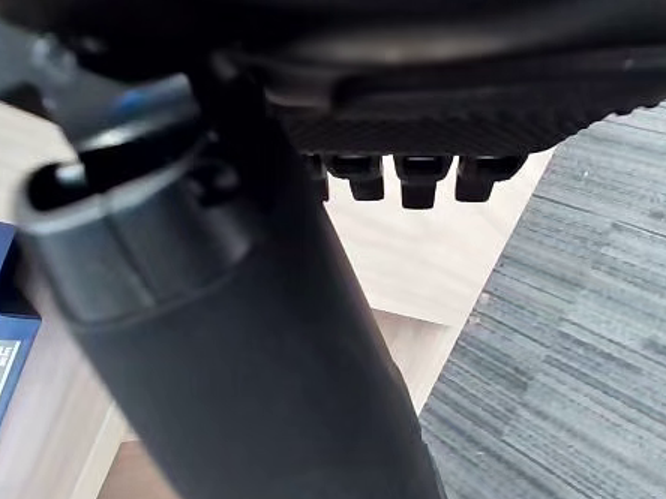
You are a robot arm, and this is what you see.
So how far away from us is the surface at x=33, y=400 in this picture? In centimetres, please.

36.9 cm.

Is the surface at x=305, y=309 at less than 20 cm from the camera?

Yes.

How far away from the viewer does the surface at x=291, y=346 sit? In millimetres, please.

63 mm.

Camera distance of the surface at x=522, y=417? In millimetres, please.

552 mm.

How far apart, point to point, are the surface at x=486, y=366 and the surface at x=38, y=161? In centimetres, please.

54.8 cm.

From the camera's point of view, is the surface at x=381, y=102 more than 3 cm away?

Yes.

